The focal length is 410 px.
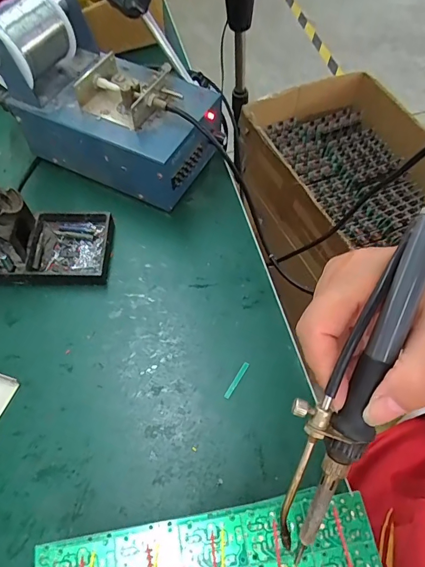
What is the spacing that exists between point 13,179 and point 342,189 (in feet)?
1.838

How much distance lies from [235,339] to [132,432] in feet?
0.378

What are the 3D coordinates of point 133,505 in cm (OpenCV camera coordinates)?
(-5.7, 16.1, 29.1)

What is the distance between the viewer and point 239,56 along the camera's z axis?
110.6cm

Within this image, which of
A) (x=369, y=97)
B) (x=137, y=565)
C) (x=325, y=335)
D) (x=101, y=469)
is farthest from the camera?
(x=369, y=97)

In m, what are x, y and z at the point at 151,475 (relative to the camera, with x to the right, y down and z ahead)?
(-0.046, 0.144, 0.302)

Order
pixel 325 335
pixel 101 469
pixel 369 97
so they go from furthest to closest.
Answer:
pixel 369 97 > pixel 101 469 > pixel 325 335

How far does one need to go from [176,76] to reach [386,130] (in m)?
0.696

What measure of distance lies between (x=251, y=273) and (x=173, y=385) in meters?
0.131

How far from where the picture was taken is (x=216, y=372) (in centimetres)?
34.8

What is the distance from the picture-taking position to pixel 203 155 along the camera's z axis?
0.450 meters

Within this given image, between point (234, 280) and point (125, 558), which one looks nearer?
point (125, 558)

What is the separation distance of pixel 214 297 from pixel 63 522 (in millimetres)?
216

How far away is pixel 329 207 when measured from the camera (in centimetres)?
76.0

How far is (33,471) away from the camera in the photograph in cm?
30.5

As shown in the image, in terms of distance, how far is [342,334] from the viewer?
19.0 cm

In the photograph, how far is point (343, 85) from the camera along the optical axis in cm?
87.9

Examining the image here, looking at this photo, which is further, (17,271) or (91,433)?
(17,271)

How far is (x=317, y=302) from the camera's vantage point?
0.627 feet

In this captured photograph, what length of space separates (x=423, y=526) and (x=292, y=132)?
2.699 feet

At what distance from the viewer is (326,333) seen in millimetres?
187

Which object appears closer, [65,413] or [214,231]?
[65,413]

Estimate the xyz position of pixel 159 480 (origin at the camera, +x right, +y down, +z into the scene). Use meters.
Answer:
(-0.040, 0.147, 0.300)
